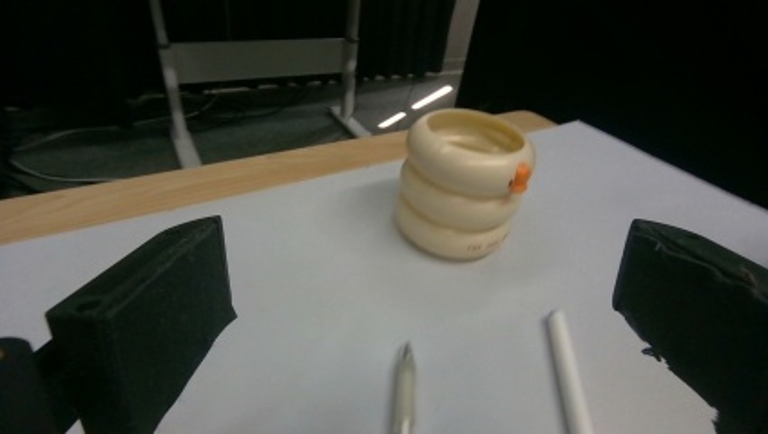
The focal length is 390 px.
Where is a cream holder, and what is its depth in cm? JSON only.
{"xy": [468, 167], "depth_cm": 27.9}
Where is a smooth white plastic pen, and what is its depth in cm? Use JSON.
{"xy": [569, 378], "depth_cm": 25.3}
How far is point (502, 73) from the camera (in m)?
1.345
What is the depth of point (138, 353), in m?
0.060
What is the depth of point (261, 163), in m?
0.457
